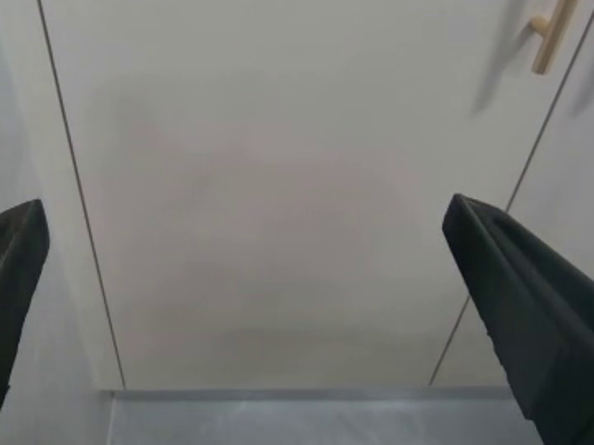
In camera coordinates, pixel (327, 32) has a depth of 15.1 in.
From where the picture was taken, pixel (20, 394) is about 15.3 in away.
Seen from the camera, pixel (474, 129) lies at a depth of 17.9 in.
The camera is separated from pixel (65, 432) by 20.0 in.
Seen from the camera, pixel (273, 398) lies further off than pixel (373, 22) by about 16.6 in.
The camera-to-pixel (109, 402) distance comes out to 28.6 in.
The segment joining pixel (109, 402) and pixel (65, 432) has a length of 9.0 in.
